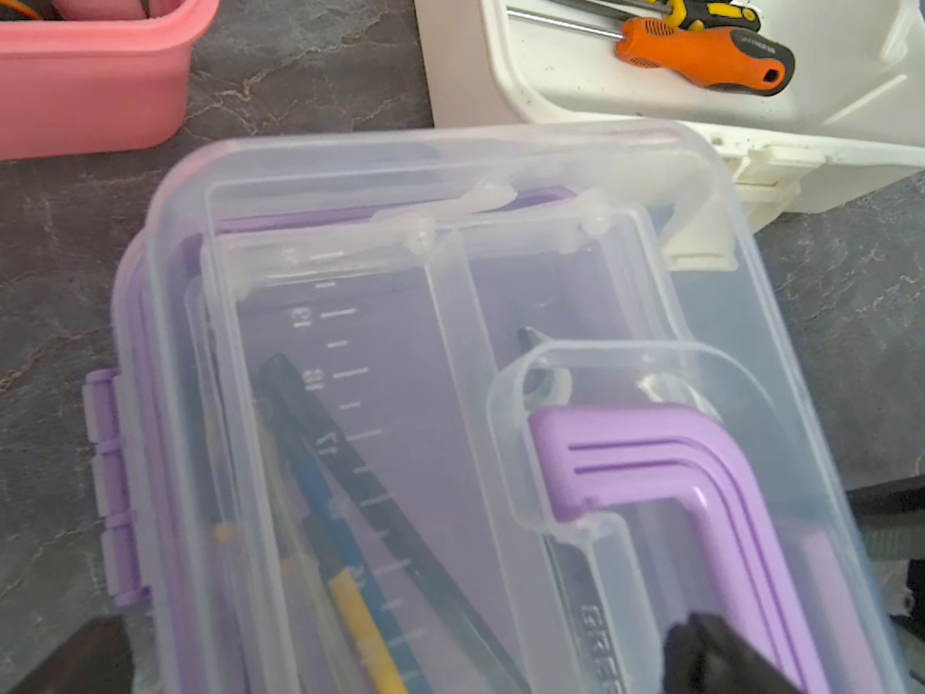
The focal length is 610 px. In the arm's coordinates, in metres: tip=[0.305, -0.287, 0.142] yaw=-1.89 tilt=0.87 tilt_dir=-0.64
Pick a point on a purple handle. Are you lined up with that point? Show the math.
Purple handle: at (618, 454)
Spot straight below the gripper: (256, 593)
Gap right in the image ≈ 0.050 m
Gap up in the image ≈ 0.031 m
Image right, in the arm's axes = (cos(yaw), sin(yaw)) = (cos(-1.89), sin(-1.89)) = (-0.314, -0.949)
Image up, in the arm's axes = (-sin(yaw), cos(yaw)) = (0.949, -0.314)
Move = gap right · image right + gap up · image up = 0.050 · (-0.314, -0.949) + 0.031 · (0.949, -0.314) = (0.014, -0.057) m
Goal = tip + move = (0.305, -0.287) + (0.014, -0.057) = (0.319, -0.344) m
Length of the move = √(0.014² + (-0.057)²) = 0.059 m
Lined up (within 0.02 m)? 0.059 ≥ 0.02, so no
